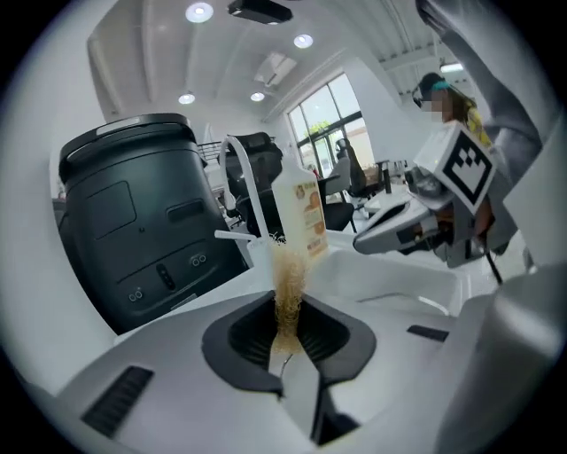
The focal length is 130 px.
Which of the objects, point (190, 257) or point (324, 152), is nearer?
point (190, 257)

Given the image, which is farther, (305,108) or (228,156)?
(305,108)

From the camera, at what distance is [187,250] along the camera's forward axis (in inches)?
14.32

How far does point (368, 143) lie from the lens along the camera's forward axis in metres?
3.545

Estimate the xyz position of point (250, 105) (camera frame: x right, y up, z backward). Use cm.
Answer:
(-148.8, 538.9, -471.6)

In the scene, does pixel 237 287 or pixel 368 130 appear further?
pixel 368 130

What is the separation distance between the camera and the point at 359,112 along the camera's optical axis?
125.36 inches

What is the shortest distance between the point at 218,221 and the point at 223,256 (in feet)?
0.432

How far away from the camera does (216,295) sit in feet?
0.880

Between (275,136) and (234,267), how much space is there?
22.704 ft

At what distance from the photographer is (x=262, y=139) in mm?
935

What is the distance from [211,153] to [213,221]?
5.523m

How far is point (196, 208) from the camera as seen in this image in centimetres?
39.3

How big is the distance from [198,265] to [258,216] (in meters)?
0.303

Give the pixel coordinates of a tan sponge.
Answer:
(288,265)

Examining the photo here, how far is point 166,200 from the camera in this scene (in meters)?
0.323

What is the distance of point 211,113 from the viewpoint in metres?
3.833

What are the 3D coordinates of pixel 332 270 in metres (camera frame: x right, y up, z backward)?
(0.134, -0.121, -0.343)
